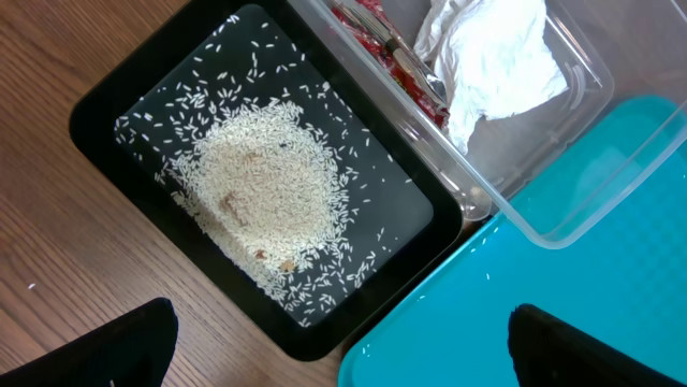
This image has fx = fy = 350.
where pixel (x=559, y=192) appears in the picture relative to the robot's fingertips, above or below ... above
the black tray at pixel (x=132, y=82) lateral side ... left
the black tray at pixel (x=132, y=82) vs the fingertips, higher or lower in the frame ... higher
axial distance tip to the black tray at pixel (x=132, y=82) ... 21.2 cm
